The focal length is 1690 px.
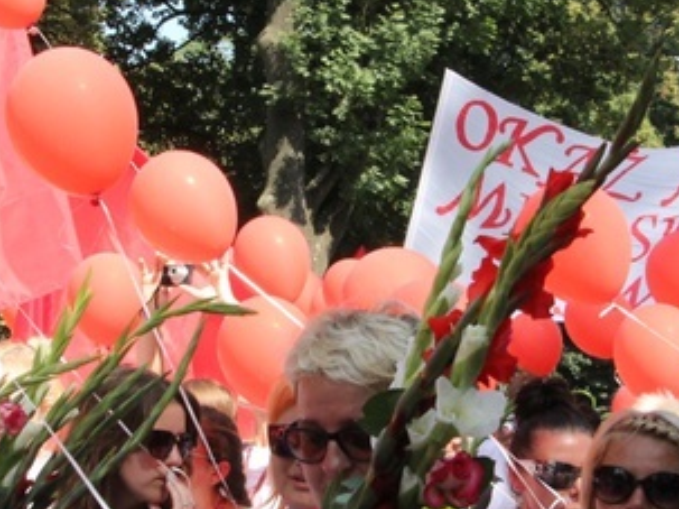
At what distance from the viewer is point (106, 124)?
6190mm

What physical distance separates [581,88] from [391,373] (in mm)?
20897

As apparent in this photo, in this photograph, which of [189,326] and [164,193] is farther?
[189,326]

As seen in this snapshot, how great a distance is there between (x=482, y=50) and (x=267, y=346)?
13889 mm

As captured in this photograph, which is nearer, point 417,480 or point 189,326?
point 417,480

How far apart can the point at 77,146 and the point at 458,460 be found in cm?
435

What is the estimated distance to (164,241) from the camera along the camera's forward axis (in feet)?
22.5

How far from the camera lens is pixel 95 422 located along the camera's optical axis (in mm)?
3761

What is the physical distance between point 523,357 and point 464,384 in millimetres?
5399

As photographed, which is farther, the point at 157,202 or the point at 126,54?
the point at 126,54

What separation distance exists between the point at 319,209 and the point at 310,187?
1.12ft

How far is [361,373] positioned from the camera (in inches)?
95.7

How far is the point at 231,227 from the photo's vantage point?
6.99m

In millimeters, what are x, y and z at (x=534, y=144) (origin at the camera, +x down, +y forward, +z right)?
(-640, 9924, 1140)

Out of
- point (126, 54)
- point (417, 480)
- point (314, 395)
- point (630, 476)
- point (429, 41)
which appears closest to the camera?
point (417, 480)

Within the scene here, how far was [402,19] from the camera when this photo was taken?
18.9m

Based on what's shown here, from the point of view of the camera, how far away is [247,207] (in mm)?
22703

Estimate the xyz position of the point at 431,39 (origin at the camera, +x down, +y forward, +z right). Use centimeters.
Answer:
(-237, 1882, 102)

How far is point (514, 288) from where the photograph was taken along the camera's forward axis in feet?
6.62

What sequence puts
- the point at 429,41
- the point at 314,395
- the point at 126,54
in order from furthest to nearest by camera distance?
1. the point at 126,54
2. the point at 429,41
3. the point at 314,395

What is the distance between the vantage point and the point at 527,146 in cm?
993

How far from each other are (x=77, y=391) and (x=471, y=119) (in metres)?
6.83

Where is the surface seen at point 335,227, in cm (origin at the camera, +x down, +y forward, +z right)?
(-33, 2109, -6)
